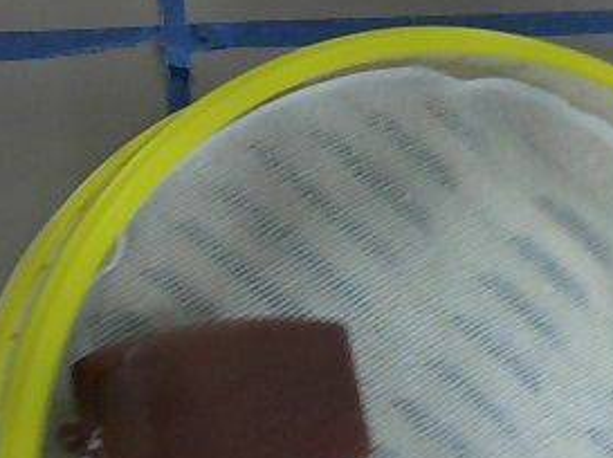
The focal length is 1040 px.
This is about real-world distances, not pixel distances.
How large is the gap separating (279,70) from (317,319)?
0.214 ft

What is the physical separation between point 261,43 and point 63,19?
70 mm

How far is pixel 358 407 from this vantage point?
0.801 feet

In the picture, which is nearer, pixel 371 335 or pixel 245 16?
pixel 371 335

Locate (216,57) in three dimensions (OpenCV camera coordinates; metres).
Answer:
(-0.032, -0.060, 0.362)

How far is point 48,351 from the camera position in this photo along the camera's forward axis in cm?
21.0

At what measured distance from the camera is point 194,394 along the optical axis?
0.231 m

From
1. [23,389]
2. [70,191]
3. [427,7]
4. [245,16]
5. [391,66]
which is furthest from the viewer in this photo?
[427,7]

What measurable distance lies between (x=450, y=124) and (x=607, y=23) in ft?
0.548

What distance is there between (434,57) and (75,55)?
134 millimetres

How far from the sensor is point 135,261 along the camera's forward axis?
0.252 meters

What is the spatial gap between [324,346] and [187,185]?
52 mm

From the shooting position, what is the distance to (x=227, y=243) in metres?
0.262

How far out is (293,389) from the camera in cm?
23.8

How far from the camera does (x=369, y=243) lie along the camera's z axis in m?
0.274

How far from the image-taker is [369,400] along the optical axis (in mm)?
270

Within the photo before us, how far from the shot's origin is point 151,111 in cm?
35.2

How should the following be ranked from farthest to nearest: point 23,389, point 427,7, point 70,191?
point 427,7 > point 70,191 > point 23,389

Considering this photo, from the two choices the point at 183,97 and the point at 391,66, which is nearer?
the point at 391,66

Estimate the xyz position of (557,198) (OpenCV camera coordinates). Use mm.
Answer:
(70, -9, 293)

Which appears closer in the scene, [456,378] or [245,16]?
[456,378]

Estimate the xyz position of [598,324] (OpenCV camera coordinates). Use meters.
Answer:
(0.080, 0.026, 0.294)

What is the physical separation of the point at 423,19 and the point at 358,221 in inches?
5.65
